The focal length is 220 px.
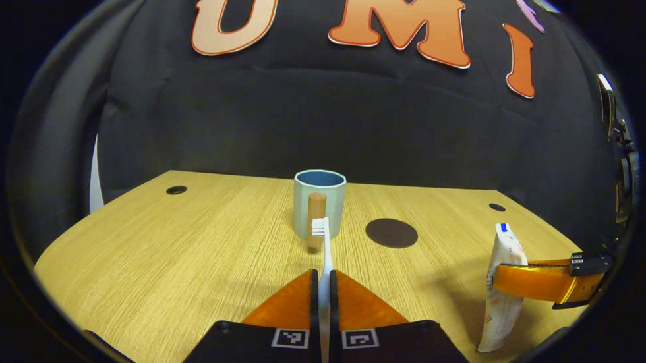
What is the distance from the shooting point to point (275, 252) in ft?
0.960

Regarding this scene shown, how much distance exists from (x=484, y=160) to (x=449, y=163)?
14.6 centimetres

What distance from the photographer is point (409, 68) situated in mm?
415

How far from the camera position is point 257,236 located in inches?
12.80

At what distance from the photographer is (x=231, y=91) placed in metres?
0.465

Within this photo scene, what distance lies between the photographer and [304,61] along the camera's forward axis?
1.389 feet

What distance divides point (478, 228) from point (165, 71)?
954 mm

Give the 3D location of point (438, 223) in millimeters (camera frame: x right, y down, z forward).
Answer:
(238, 99, 384)

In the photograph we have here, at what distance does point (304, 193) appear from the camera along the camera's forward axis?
29.2 cm

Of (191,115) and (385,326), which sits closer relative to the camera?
(385,326)

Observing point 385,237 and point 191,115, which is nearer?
point 385,237

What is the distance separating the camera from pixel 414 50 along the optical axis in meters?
0.382

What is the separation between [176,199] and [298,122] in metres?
0.368

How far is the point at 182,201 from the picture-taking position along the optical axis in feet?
1.338

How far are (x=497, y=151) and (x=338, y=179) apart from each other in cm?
57.6

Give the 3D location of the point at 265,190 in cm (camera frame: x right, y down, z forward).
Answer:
(-13.8, 2.5, 49.7)

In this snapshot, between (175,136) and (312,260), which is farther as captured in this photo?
(175,136)

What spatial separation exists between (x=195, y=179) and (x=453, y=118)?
2.446ft

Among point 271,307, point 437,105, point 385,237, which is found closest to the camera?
point 271,307

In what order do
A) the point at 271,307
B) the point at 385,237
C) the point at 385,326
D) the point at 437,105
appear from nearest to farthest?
the point at 385,326 < the point at 271,307 < the point at 385,237 < the point at 437,105

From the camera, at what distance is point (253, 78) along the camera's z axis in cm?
44.7

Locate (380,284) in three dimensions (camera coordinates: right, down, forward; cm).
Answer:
(7.5, 15.4, 23.9)

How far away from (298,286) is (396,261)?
0.722ft
